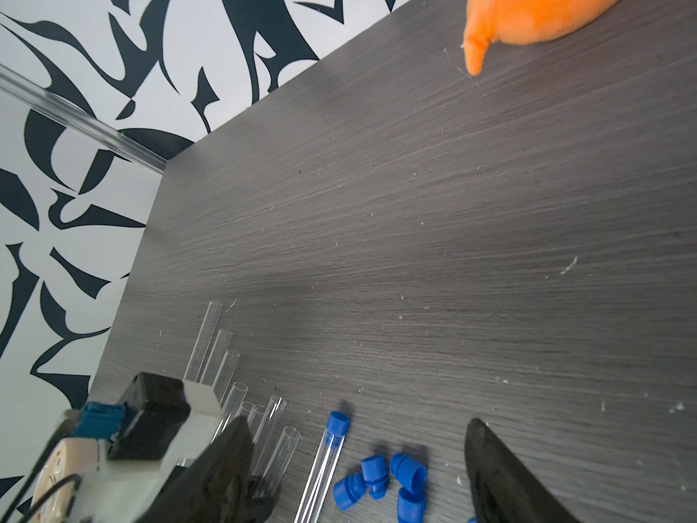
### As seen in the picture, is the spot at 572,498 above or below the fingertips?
Below

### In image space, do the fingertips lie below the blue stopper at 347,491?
No

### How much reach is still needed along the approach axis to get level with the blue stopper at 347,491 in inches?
1.9

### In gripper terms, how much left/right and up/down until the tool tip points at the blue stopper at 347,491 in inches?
0.5 to the left / 4.9 down

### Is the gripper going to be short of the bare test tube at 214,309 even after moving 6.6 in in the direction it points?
Yes

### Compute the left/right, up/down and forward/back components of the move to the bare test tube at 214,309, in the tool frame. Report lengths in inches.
8.2 to the left / 5.4 down / 10.3 forward

